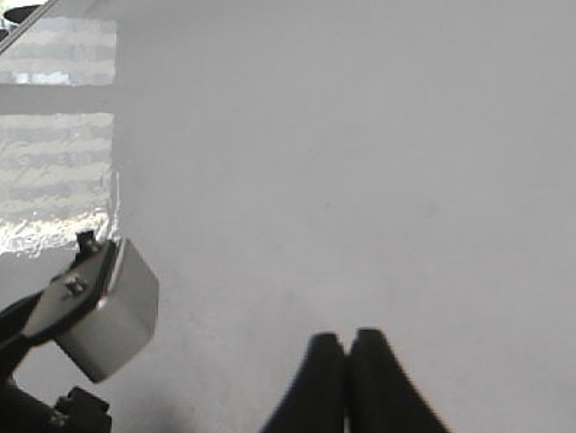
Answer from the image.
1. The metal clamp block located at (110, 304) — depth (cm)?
Its depth is about 23.5 centimetres.
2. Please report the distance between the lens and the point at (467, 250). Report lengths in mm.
The camera is 345 millimetres from the point at (467, 250).
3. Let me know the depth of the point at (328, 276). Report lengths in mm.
It's about 387 millimetres away.
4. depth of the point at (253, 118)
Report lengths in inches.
Its depth is about 20.1 inches.
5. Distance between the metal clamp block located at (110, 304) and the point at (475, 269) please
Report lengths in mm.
That's roughly 179 millimetres.
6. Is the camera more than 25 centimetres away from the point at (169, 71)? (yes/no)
Yes.
